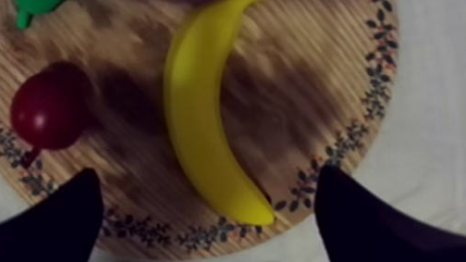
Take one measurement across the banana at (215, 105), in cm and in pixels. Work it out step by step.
Real size: about 12.4 cm
Edges: (212, 2), (220, 213)
Size in pixels = sqrt((220 - 212)^2 + (213 - 2)^2) = 211 px
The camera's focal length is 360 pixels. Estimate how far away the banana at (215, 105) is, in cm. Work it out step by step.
Depth = focal length * real size / size in pixels = 360 * 12.4 / 211 = 21.2 cm
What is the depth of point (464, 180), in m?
0.265
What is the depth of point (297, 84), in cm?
23.0
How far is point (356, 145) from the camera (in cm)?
23.4
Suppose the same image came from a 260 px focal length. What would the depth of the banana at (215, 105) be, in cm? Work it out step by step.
Depth = focal length * real size / size in pixels = 260 * 12.4 / 211 = 15.3 cm
